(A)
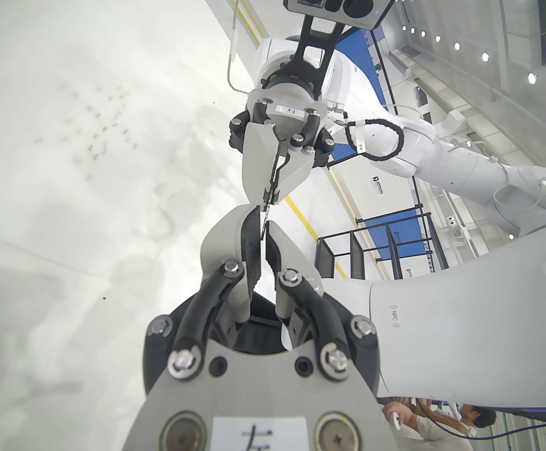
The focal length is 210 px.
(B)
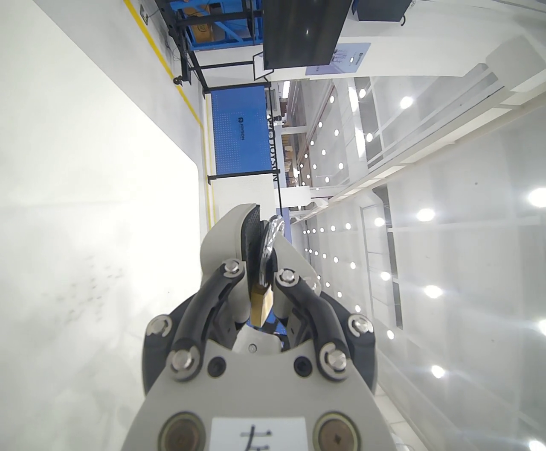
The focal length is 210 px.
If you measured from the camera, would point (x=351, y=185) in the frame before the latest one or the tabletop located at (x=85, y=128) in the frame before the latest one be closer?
tabletop located at (x=85, y=128) in the frame before the latest one
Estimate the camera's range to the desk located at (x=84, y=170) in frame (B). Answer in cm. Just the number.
25.8
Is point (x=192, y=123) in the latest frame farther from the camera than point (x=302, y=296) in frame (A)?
yep
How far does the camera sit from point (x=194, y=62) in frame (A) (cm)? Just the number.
36.9
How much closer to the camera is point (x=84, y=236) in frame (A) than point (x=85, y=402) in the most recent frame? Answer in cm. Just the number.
4.8
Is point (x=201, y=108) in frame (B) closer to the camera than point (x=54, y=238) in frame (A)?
nope
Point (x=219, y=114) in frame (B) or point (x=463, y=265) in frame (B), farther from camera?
point (x=463, y=265) in frame (B)
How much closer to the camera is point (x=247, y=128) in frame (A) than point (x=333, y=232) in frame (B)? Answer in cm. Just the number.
776.4
